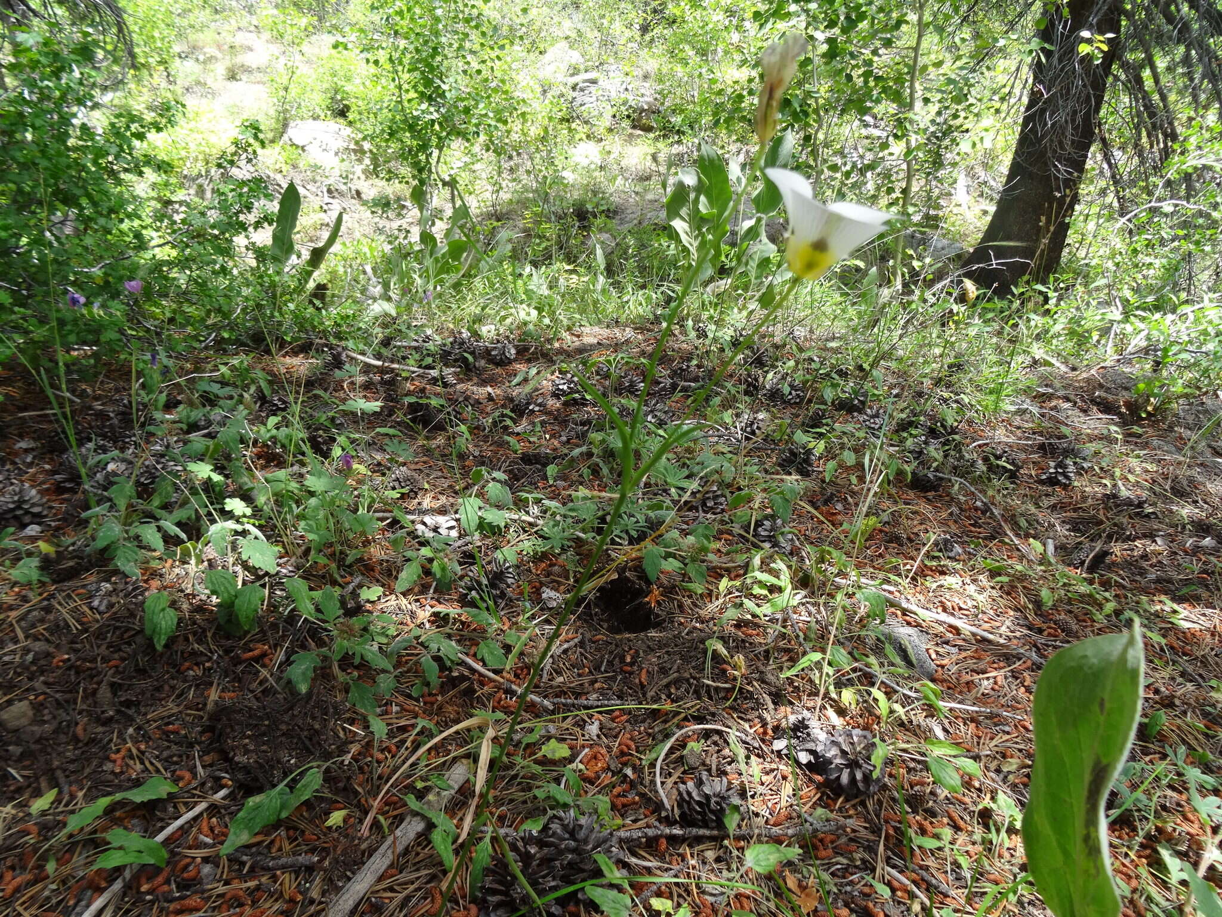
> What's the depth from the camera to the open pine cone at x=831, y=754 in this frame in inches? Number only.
20.1
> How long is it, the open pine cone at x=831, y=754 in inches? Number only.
3.1
